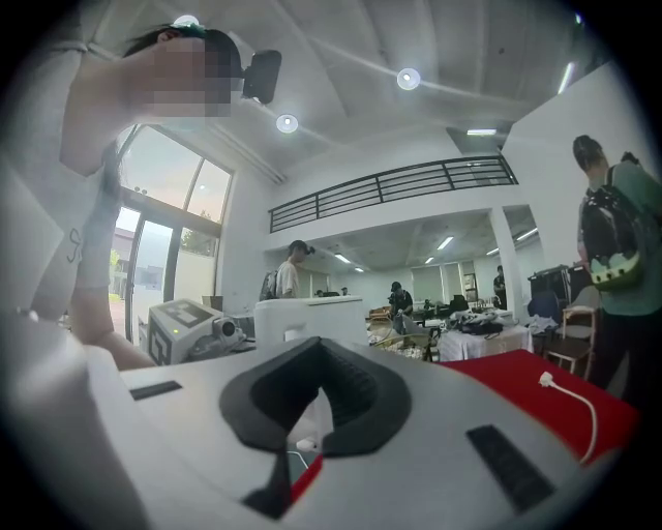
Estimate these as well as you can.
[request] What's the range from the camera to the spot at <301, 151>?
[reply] around 11.3ft
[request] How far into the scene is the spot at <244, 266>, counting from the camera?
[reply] around 10.0ft
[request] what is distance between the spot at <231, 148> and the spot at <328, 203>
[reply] around 8.9ft
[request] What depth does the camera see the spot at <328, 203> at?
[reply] around 10.8ft
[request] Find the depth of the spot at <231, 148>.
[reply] around 9.3ft
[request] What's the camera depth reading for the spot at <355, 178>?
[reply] around 10.1ft
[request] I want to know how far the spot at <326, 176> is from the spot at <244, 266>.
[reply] around 8.9ft
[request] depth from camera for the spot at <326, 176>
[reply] around 11.1ft
